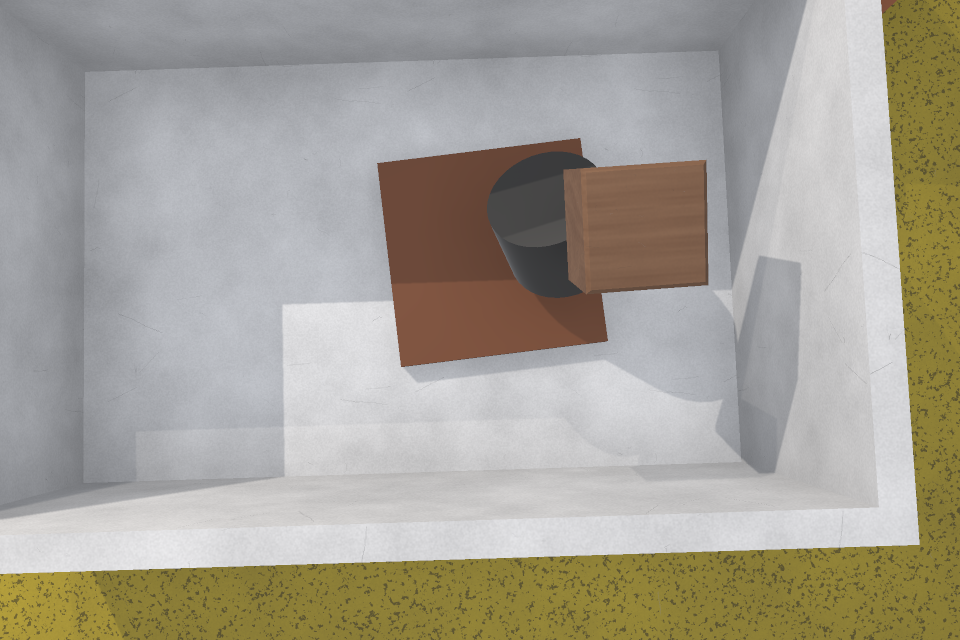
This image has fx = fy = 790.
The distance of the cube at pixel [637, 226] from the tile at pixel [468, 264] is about 11 centimetres.
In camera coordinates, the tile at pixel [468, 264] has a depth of 33 centimetres.
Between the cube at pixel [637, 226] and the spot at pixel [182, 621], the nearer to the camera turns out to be the cube at pixel [637, 226].
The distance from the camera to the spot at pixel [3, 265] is 28 centimetres.
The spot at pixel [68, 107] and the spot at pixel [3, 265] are 9 centimetres apart.
